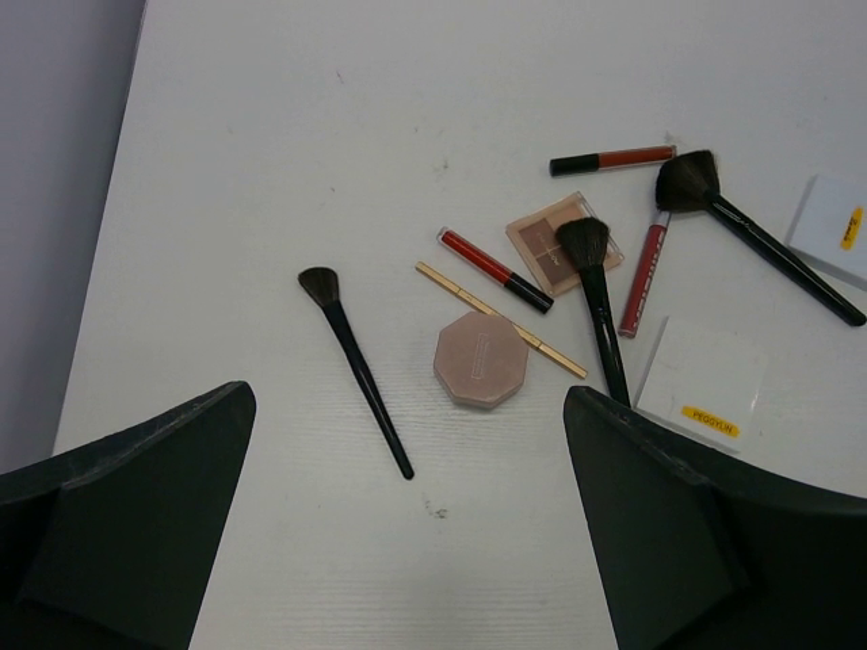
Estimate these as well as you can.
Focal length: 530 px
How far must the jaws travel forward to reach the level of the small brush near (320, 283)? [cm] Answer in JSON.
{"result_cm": 20.2}
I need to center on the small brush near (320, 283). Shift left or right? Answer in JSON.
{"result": "left"}
